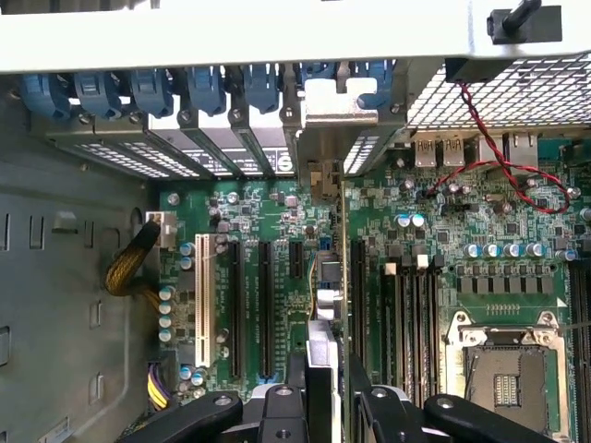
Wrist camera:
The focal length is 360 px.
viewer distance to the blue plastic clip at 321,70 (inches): 5.2
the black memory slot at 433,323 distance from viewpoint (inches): 9.4
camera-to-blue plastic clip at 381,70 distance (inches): 4.9
